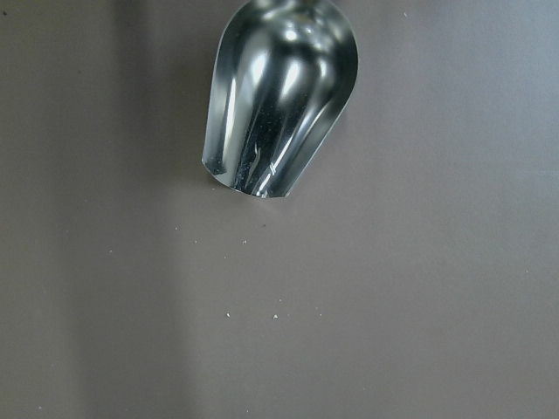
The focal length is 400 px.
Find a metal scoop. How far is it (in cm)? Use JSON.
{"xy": [279, 97], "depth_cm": 29.3}
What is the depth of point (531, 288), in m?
0.351
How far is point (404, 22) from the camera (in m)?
0.316
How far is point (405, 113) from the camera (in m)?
0.324
